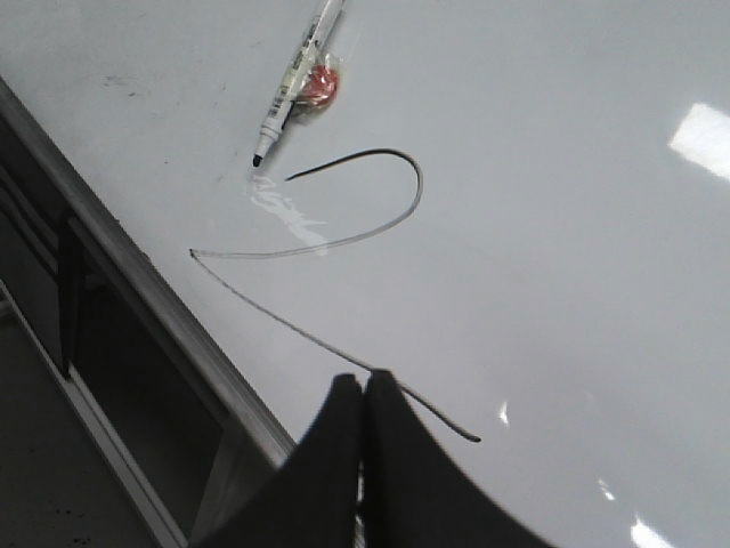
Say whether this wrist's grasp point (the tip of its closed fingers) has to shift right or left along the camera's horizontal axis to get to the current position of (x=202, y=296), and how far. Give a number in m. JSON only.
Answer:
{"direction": "left", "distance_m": 0.115}

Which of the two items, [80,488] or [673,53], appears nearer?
[673,53]

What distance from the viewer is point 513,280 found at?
0.320 metres

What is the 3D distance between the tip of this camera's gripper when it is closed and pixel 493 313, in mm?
215

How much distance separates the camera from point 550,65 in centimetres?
34.1

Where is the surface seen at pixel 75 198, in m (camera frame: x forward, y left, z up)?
(0.435, 0.227, 0.049)

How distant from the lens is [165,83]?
436 millimetres

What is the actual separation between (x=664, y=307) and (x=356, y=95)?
229mm

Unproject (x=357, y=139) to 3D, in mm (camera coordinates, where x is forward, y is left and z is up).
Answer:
(372, 8, 81)

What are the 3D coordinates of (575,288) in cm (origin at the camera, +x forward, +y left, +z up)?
(30.9, -11.3, -1.4)

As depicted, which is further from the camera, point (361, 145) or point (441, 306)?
point (361, 145)

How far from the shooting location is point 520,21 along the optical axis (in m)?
0.354

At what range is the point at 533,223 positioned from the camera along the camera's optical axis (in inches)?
12.74

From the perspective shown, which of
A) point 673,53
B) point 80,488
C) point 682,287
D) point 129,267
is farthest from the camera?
point 80,488

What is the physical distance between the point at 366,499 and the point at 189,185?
0.349m

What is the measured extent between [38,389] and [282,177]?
1033 mm

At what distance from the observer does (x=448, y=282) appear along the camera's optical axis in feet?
1.090

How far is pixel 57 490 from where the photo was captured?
1.040 m

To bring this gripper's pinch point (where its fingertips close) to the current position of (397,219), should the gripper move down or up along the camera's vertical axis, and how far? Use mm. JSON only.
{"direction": "up", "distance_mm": 58}

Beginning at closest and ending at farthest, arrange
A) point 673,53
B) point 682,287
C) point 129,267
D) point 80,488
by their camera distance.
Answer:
point 682,287 → point 673,53 → point 129,267 → point 80,488

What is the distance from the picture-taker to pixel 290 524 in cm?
6.5

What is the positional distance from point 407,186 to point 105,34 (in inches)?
12.10

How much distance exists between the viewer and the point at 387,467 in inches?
3.10

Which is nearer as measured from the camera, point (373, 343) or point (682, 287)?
point (682, 287)

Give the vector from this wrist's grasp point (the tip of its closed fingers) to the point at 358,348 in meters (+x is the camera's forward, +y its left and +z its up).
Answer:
(0.224, 0.007, -0.021)

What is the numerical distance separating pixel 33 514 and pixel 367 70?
1.060 metres

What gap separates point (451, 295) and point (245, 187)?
0.164 m
